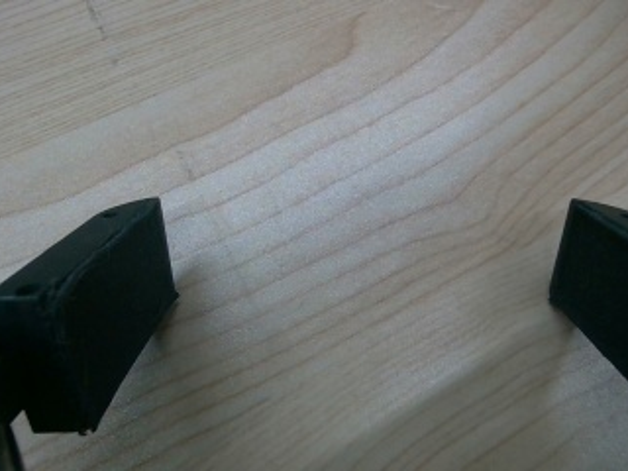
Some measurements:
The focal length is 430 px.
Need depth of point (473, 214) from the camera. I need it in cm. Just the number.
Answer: 10.5
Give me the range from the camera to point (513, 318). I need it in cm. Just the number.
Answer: 9.4
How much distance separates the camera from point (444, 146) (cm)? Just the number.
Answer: 11.2
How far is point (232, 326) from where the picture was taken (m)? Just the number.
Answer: 0.095
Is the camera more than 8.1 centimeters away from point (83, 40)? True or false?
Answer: true
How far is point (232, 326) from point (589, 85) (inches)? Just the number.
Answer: 4.7
